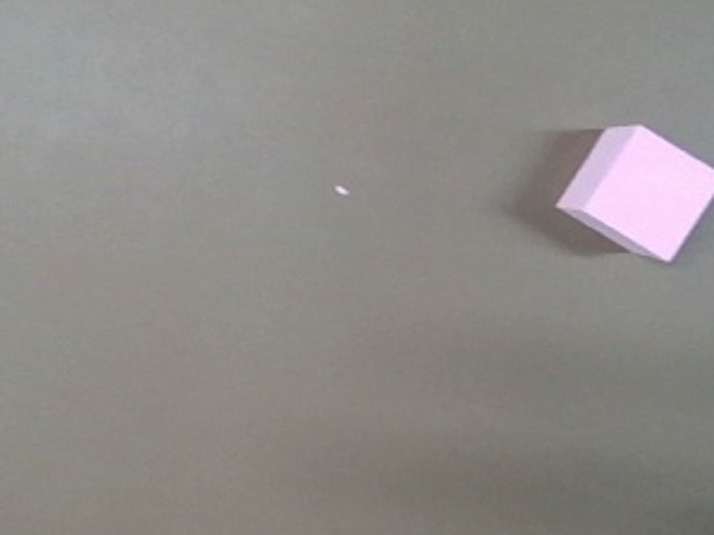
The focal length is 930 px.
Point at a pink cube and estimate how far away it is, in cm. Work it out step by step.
Position in the image: (641, 192)
Opposite edges: (611, 239), (670, 141)
Apparent span = √((670 − 611)² + (239 − 141)²) = 114 px
Physical span ≈ 6.6 cm
Depth = focal length × physical span ÷ apparent span = 930 × 6.6 ÷ 114 = 53.8 cm
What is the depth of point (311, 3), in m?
0.611
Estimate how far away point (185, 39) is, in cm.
61.8
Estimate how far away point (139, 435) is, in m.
0.639
